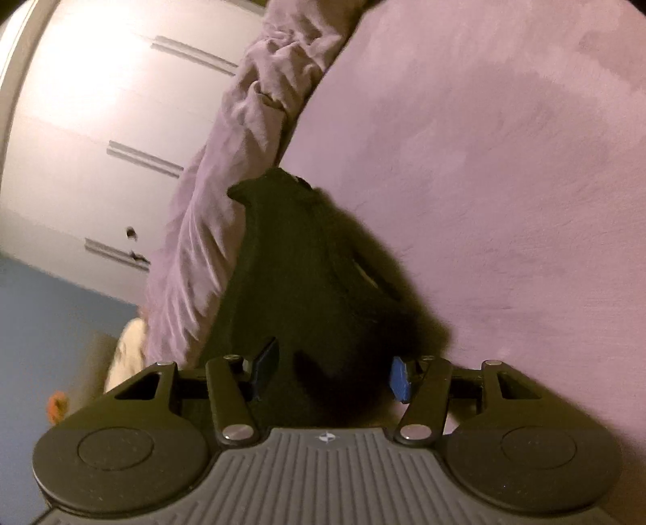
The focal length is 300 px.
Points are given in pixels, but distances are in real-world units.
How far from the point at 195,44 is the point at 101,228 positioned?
59.32 inches

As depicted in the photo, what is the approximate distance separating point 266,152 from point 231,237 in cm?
16.4

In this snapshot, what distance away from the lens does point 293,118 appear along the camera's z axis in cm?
49.8

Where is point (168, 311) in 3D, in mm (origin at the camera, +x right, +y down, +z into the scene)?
(-337, 81, 575)

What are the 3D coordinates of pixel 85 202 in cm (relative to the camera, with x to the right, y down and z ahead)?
(-180.6, -53.5, 166.8)

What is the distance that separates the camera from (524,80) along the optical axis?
0.360 ft

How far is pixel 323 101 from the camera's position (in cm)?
39.9

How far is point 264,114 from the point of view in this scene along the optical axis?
0.468 meters

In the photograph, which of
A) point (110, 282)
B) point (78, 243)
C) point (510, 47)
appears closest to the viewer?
point (510, 47)

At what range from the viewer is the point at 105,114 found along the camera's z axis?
1.414 m

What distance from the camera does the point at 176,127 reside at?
1.664 metres

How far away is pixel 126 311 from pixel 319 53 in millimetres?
2519

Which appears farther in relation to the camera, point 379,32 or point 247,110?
point 247,110

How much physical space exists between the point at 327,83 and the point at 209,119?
1681 mm

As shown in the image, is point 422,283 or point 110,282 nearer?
point 422,283

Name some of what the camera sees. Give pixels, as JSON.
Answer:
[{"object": "point", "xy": [279, 181]}]

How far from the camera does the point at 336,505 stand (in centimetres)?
3.8

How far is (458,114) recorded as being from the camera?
0.154 metres
